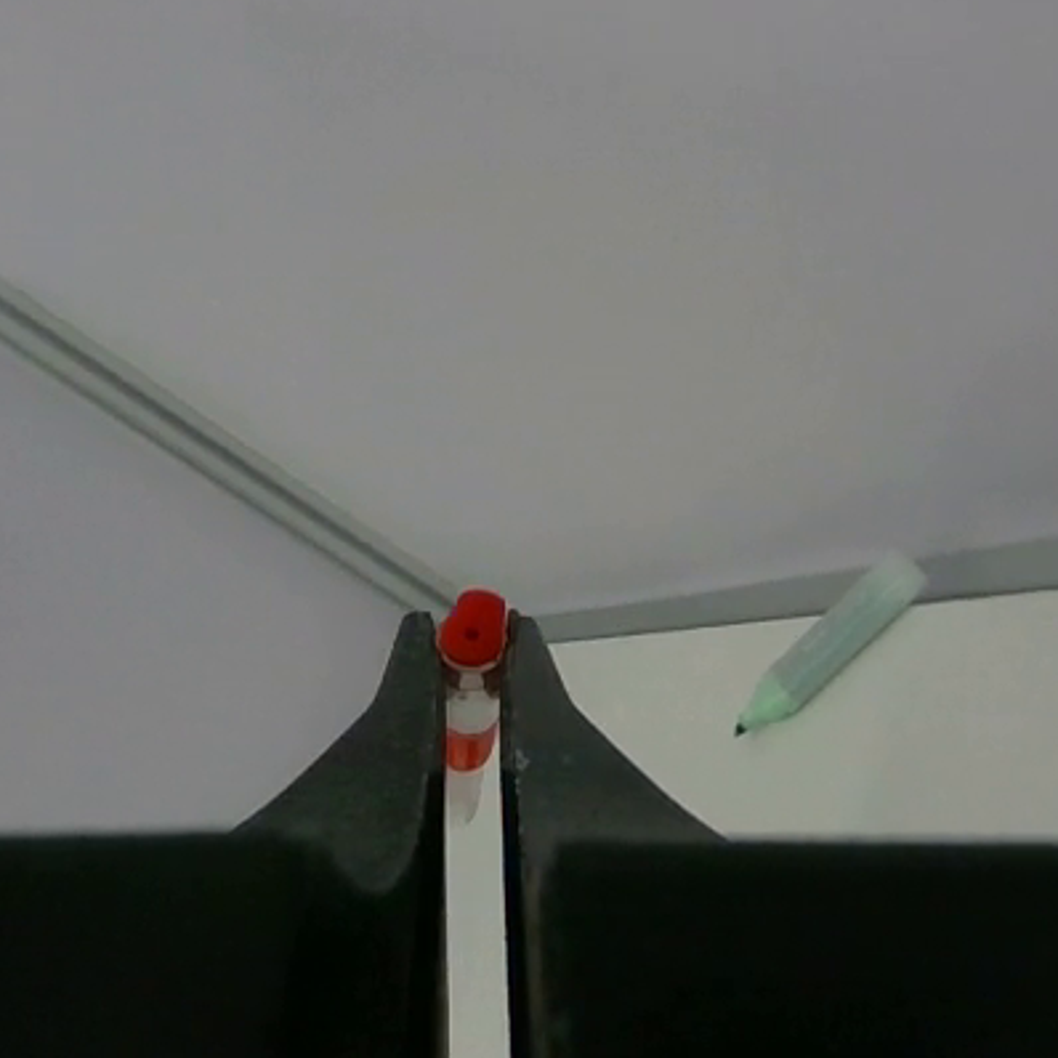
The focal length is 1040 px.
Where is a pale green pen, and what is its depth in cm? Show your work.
Position in the image: (891, 583)
Edge pixels: (737, 735), (913, 565)
Span in pixels = √((913 - 737)² + (735 - 565)²) = 245 px
Actual span ≈ 10.3 cm
Distance from the camera = focal length · actual span / span in pixels = 1040 · 10.3 / 245 = 43.7 cm
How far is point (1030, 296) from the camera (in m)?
0.307
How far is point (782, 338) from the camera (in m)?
0.375
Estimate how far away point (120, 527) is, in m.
0.717
